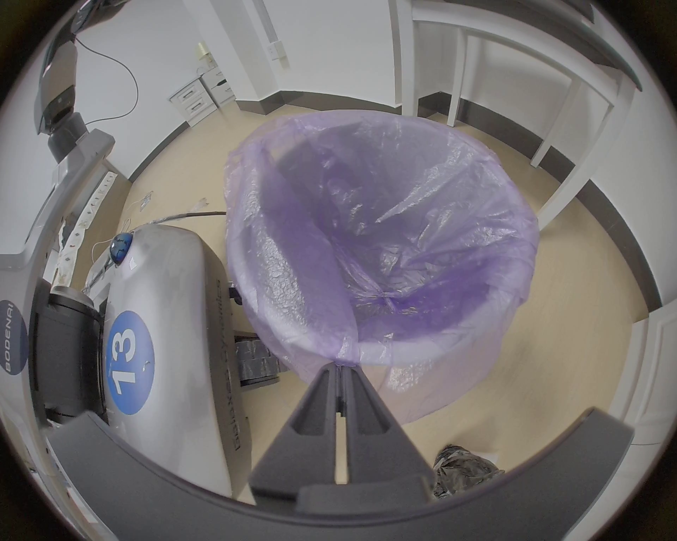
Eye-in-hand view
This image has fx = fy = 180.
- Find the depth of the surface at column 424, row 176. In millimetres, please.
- 167 millimetres
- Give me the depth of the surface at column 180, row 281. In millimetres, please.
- 140 millimetres
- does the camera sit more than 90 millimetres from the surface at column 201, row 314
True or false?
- true
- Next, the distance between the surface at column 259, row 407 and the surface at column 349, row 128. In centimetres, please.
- 45.9 centimetres
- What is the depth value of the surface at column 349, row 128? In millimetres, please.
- 149 millimetres
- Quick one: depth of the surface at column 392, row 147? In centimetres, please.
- 15.7 centimetres
